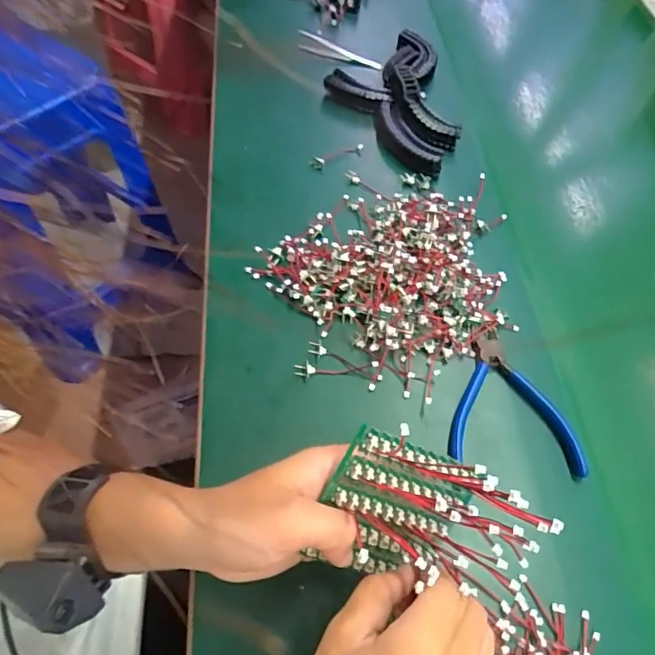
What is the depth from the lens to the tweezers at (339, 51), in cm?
63.3
